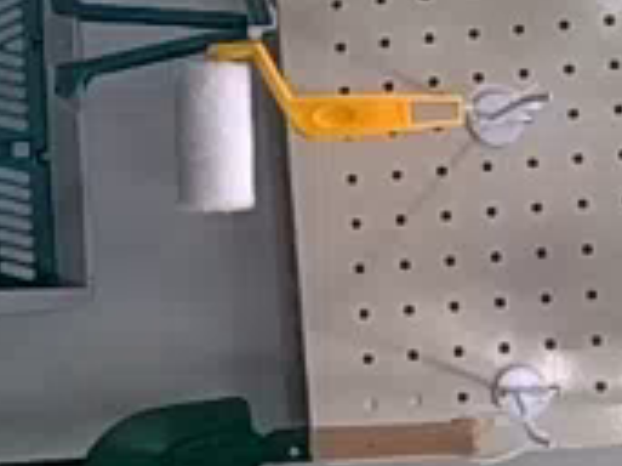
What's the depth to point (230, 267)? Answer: 55 cm
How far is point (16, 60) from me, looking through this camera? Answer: 44 cm
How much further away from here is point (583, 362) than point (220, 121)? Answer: 8 cm
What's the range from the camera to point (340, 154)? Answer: 52 cm
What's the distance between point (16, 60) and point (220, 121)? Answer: 13 cm
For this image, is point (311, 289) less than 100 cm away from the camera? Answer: yes
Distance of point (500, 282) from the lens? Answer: 51 cm
